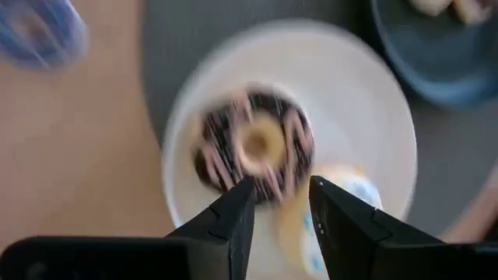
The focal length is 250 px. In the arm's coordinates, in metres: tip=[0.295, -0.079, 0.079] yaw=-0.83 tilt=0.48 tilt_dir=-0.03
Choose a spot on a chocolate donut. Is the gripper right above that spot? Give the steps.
Chocolate donut: at (253, 148)
Spot straight below the gripper: (228, 167)
Offset right in the image ≈ 0.007 m
Offset up in the image ≈ 0.015 m
Image right, in the arm's axes = (cos(yaw), sin(yaw)) = (cos(-0.83), sin(-0.83)) = (0.675, -0.738)
Image up, in the arm's axes = (-sin(yaw), cos(yaw)) = (0.738, 0.675)
Move = offset right * image right + offset up * image up = 0.007 * (0.675, -0.738) + 0.015 * (0.738, 0.675) = (0.016, 0.005) m
Target = tip + move = (0.295, -0.079) + (0.016, 0.005) = (0.311, -0.074) m
Length of the move = sqrt(0.016^2 + 0.005^2) = 0.017 m
Lined up (within 0.02 m)? 0.017 < 0.02, so yes
